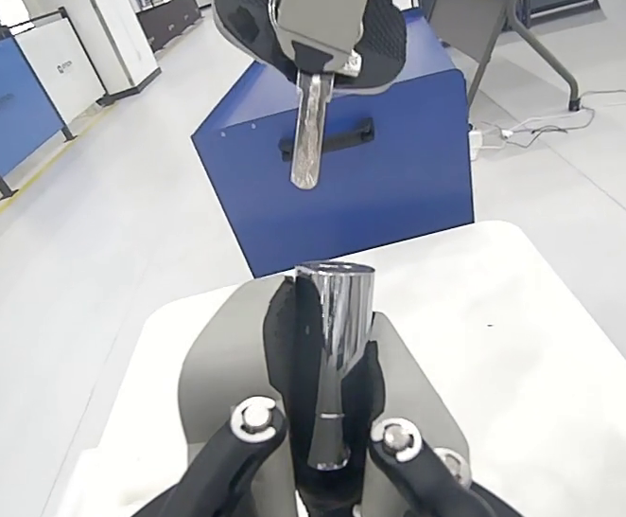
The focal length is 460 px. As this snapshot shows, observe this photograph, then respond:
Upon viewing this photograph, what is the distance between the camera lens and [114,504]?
0.417 m

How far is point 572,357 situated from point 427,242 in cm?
29.5

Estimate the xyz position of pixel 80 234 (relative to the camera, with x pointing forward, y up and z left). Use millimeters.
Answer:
(2824, 144, 1404)

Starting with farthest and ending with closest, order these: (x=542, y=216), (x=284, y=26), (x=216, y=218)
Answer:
(x=216, y=218) > (x=542, y=216) > (x=284, y=26)

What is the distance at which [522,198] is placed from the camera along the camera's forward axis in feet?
6.101

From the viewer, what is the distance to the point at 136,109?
5.357 meters

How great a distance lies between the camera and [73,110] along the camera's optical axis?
5319mm

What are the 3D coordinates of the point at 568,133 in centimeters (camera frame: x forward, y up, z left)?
(220.3, 60.7, -123.3)

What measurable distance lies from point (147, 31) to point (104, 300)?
20.511ft

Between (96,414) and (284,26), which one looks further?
(96,414)

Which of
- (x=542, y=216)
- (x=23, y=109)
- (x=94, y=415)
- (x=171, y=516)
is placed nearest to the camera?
(x=171, y=516)

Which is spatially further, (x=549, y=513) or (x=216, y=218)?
(x=216, y=218)

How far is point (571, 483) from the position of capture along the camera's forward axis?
1.113 feet

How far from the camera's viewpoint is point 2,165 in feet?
13.451

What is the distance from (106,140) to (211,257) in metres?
3.053

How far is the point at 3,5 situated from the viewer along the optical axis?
5436mm

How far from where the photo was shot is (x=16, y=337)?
204.1 cm

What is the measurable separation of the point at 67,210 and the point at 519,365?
340.6 centimetres

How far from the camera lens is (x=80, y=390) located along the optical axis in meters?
1.601

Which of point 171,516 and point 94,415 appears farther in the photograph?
point 94,415

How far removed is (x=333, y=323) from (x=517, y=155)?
2323 millimetres

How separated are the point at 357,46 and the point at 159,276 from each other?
2.106 meters

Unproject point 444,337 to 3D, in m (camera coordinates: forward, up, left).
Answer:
(0.523, -0.092, -0.156)
